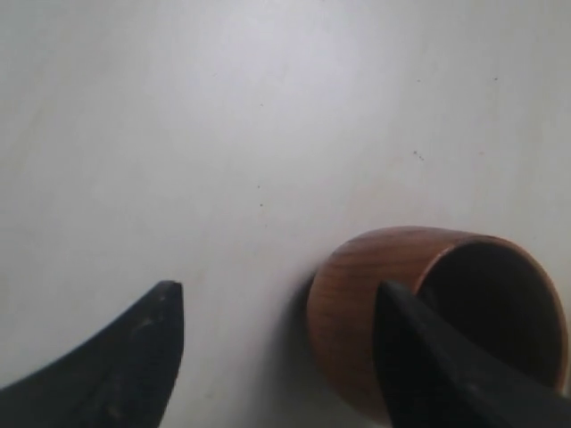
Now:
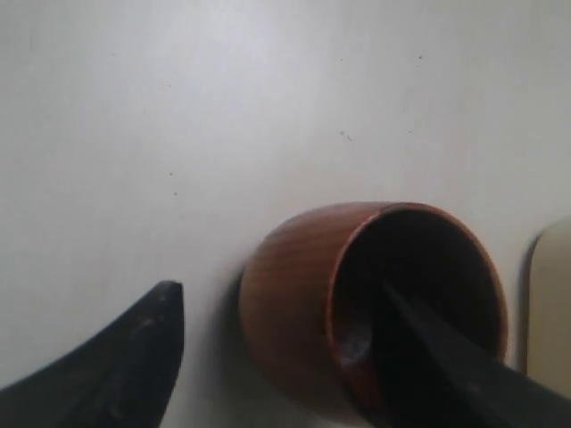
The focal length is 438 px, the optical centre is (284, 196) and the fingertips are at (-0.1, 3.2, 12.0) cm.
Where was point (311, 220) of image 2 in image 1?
[383, 245]
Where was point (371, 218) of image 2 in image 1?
[446, 250]
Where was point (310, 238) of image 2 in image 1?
[382, 264]
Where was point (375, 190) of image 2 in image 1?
[443, 210]
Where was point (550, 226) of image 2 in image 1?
out of view
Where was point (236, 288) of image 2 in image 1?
[305, 293]
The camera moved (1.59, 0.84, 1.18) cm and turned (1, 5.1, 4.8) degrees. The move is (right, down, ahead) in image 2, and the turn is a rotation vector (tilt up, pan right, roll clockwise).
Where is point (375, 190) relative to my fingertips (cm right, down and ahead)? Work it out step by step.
Same point in image 1: (443, 210)
Lens distortion: small
Corrected for the turn = (443, 210) rotated by (-1, -5.1, -4.8) degrees = (401, 206)
Disparity in x = 401 − 375 = 26 px
Pixels from centre = 401 − 284 = 117 px
Depth = (focal length × move right − pixels from centre × move ahead) ÷ disparity = (438 × 1.59 − 117 × 1.18) ÷ 26 = (696.42 − 138.06) ÷ 26 = 558.36 ÷ 26 = 21.5 cm
Right of the camera = (x − centre x) × depth ÷ focal length = (375 − 284) × 21.5 ÷ 438 = 4.5 cm
Down from the camera = (y − centre y) × depth ÷ focal length = (190 − 196) × 21.5 ÷ 438 = -0.3 cm
Offset = (right, down, depth) − fingertips = (4.5, -0.3, 21.5) − (-0.1, 3.2, 12.0) = (4.6, -3.5, 9.5) cm
Between the fingers? no
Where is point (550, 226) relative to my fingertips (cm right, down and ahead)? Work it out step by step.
Same point in image 1: out of view, so can't triangulate
Depth by eye ≈ 26.0 cm
Right of the camera ≈ 15.6 cm
Down from the camera ≈ 1.8 cm
Offset = (right, down, depth) − fingertips = (15.6, 1.8, 26.0) − (-0.1, 3.2, 12.0) = (15.7, -1.4, 14.0) cm
Between the fingers? no
